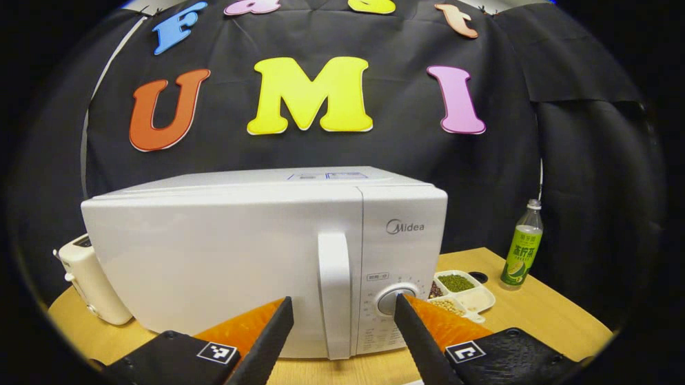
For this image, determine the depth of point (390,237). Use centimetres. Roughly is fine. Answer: Somewhere near 16 centimetres.
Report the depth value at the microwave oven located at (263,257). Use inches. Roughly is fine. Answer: The microwave oven located at (263,257) sits about 6 inches away.
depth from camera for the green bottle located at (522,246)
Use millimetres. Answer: About 286 millimetres from the camera.
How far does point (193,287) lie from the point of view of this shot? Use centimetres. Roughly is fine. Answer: 15 centimetres or so.
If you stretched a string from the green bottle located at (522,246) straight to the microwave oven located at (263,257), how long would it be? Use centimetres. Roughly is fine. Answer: Straight line: 41 centimetres.
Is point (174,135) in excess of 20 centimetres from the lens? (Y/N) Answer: Y
